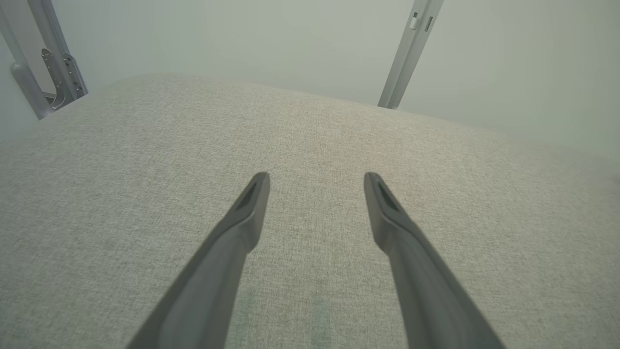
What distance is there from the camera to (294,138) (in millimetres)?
273

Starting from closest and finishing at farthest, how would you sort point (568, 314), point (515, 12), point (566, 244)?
point (568, 314)
point (566, 244)
point (515, 12)

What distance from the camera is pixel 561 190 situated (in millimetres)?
294

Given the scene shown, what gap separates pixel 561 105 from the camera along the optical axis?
64.6cm

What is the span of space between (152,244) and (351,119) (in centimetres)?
27.1

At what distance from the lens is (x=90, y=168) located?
195mm

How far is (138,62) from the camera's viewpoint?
2.023 feet

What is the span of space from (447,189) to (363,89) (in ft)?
1.560

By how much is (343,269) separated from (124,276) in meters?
0.140

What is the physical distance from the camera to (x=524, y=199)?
263 millimetres

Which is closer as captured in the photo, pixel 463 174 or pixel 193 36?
pixel 463 174

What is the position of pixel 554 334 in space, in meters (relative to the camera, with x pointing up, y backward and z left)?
(-0.116, -0.154, -0.171)

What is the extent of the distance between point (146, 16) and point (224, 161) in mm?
570

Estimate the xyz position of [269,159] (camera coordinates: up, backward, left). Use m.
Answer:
(0.009, -0.237, 0.040)

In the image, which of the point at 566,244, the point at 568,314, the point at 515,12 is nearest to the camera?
the point at 568,314

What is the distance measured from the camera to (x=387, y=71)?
0.624 m

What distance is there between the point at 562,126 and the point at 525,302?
822mm

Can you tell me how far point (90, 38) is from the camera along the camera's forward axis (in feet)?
1.894

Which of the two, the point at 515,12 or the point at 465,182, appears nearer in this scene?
the point at 465,182

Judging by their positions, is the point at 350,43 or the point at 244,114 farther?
the point at 350,43

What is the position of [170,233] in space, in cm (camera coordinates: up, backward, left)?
(-4.6, -16.5, 9.8)

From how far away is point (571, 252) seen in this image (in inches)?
8.44

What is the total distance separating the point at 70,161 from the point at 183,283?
227mm
